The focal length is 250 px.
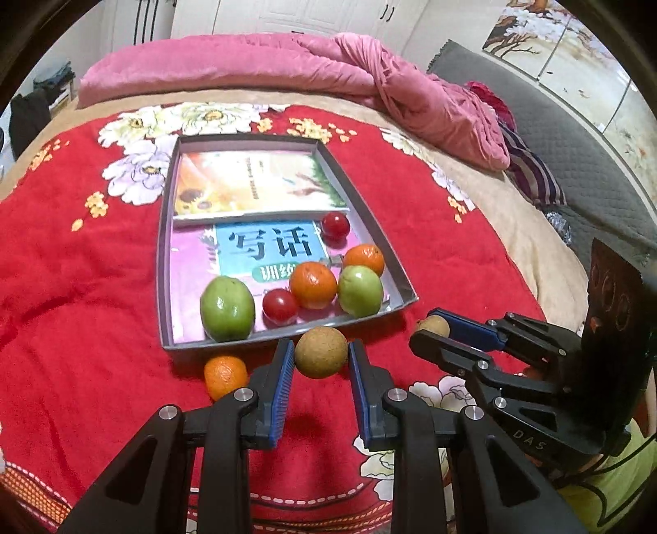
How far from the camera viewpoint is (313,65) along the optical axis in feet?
1.783

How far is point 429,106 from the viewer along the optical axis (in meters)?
0.523

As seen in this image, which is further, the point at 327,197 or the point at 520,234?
the point at 520,234

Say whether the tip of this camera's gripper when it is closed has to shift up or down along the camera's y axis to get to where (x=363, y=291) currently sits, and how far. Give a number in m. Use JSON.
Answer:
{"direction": "up", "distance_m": 0.026}

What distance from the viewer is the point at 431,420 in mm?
64

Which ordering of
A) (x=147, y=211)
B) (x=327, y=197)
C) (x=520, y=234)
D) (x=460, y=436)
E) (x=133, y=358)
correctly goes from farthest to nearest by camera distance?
(x=520, y=234) > (x=327, y=197) > (x=147, y=211) > (x=133, y=358) > (x=460, y=436)

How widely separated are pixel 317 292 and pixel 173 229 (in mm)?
166

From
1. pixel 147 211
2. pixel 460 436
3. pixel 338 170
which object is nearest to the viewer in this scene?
pixel 460 436

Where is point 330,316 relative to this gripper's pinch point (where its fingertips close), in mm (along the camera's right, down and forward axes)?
(6, -2, 100)

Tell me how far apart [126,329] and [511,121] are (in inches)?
72.89

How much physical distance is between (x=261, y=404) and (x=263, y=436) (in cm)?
1.3

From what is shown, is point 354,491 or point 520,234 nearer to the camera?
point 354,491

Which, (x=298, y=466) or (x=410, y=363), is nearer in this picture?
(x=298, y=466)

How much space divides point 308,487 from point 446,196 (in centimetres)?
49.0

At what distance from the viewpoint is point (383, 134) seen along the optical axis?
496 millimetres

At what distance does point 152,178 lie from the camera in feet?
0.824

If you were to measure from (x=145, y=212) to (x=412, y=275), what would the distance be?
0.321 meters

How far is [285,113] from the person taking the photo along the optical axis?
1.401 feet

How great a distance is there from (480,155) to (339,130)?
1.788ft

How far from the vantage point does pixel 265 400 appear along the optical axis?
0.078 meters

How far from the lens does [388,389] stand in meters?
0.083

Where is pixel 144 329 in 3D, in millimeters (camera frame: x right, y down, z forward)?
(-150, 40, 170)

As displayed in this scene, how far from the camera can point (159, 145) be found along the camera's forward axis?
284 mm

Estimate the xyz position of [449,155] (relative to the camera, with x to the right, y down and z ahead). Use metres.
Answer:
(0.395, -0.398, 0.657)

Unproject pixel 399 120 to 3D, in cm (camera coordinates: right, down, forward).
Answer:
(22.7, -48.2, 62.8)

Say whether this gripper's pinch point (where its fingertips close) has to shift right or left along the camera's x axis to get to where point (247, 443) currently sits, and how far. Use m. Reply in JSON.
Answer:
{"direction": "left", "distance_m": 0.024}

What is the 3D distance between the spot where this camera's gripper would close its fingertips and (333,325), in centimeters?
6.4
